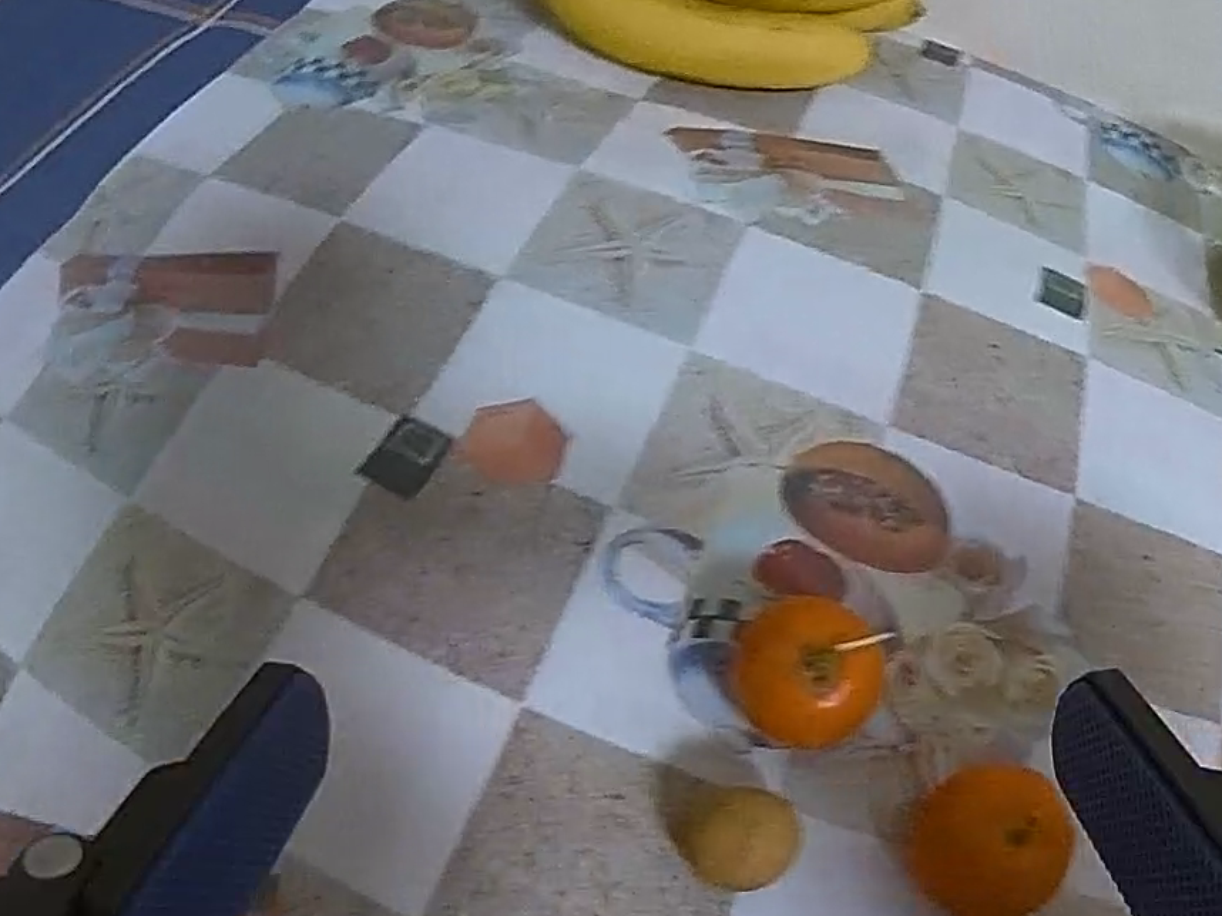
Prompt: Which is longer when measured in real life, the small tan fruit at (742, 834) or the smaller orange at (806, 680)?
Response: the smaller orange

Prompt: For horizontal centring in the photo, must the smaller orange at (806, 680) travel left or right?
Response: left

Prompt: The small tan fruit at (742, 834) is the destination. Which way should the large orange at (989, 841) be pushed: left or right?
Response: left

